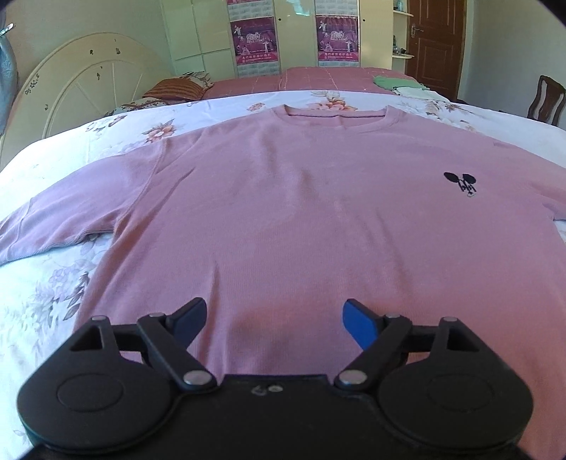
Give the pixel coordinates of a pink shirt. (283, 197)
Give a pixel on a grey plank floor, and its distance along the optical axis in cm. not found
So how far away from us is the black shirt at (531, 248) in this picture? no black shirt in this image
